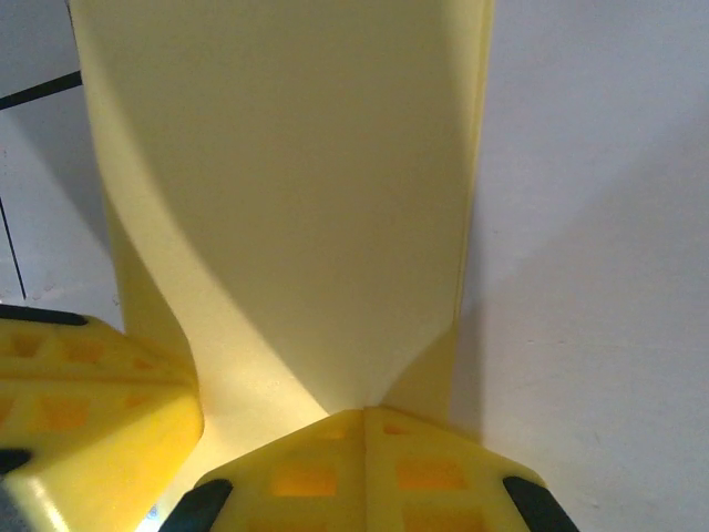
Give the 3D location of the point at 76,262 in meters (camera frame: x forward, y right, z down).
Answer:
(0.161, -0.103, -0.003)

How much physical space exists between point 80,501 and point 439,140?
0.298 ft

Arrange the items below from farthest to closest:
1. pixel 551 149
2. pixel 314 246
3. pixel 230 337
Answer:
1. pixel 230 337
2. pixel 314 246
3. pixel 551 149

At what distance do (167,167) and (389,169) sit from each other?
0.07 meters

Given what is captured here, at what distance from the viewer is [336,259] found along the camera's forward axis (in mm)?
88

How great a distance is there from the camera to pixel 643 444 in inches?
2.47

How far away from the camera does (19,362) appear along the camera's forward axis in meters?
0.10

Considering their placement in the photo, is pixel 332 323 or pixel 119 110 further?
pixel 119 110

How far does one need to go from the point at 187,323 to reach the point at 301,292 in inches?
1.93

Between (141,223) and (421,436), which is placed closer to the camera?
(421,436)

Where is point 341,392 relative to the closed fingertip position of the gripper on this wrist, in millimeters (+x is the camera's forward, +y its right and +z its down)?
(3, -5, -8)

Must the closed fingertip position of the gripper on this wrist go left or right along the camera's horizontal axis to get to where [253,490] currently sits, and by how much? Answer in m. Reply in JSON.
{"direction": "left", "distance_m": 0.016}

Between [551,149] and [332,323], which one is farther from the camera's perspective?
[332,323]

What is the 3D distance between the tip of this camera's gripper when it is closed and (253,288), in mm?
42

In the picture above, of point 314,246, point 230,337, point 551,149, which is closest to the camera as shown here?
point 551,149

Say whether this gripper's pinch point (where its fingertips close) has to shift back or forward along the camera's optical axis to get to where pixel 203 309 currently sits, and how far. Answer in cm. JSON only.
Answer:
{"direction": "forward", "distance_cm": 2.6}

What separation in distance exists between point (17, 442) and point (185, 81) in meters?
0.08

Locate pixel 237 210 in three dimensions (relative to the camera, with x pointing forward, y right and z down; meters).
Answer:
(0.101, -0.027, -0.014)

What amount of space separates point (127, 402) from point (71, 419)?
1.1cm

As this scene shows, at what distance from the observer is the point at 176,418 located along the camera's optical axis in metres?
0.10

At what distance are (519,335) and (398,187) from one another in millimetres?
32

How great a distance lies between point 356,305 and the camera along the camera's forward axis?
8.8 cm

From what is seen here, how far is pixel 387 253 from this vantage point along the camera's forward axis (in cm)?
8.0

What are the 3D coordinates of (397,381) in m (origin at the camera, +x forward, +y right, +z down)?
(0.086, 0.008, 0.022)

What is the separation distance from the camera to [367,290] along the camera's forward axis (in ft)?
0.28

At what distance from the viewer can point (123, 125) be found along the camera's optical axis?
0.12 metres

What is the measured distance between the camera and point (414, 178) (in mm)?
74
